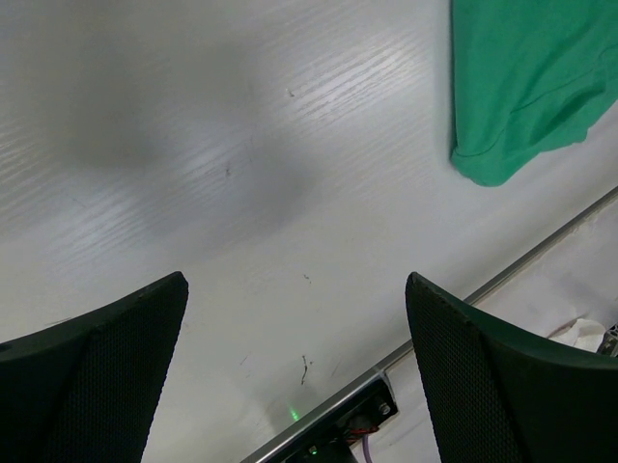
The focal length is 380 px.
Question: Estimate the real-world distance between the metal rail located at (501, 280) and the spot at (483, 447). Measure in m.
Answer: 0.375

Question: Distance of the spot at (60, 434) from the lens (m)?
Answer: 0.074

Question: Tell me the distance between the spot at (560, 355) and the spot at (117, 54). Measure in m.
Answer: 0.171

